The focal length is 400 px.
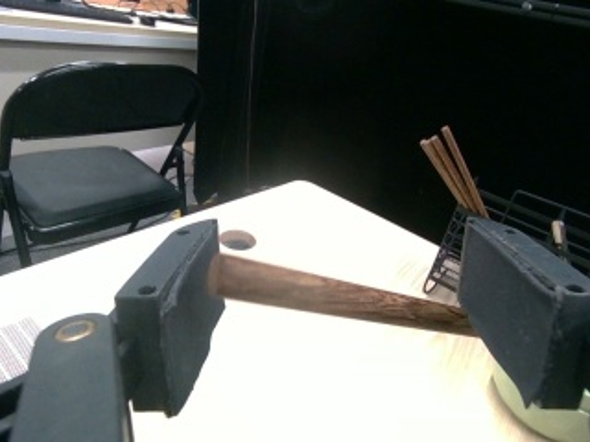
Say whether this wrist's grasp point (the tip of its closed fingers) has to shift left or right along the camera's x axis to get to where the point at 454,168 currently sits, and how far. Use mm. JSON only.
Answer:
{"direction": "right", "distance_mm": 158}

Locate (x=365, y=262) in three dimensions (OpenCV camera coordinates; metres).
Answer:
(0.098, 0.057, 0.549)

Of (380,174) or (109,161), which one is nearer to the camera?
(109,161)

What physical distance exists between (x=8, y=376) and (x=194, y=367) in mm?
320

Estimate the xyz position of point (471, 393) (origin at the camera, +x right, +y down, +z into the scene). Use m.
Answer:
(0.171, 0.168, 0.383)

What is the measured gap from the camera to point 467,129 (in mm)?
1100

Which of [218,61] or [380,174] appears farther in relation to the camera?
[218,61]

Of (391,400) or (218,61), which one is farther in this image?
(218,61)

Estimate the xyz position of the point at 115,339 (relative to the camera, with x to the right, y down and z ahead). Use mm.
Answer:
(-28, 19, 63)

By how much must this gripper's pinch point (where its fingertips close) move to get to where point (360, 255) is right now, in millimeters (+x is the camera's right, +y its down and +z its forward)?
(81, 41, 449)

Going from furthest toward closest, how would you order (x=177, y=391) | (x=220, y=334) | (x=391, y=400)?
(x=220, y=334) > (x=391, y=400) > (x=177, y=391)

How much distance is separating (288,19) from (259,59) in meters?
0.178

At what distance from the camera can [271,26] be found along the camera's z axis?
1495mm

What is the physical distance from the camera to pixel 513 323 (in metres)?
0.079

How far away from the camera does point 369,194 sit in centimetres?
137.7

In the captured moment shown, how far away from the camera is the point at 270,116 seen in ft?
5.226

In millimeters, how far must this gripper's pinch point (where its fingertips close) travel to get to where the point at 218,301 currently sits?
37

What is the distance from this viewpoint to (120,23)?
4.700 feet

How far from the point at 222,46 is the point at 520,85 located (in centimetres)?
96.2

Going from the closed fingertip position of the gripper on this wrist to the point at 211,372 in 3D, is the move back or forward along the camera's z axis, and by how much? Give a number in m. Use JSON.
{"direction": "forward", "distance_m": 0.235}

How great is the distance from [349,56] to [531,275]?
4.425 feet

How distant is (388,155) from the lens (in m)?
1.288

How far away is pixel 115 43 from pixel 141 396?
1615mm

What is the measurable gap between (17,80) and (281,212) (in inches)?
44.78

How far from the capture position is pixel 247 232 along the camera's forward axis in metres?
0.557

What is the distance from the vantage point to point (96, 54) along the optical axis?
1.406m

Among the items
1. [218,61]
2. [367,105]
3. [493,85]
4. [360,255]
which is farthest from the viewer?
[218,61]
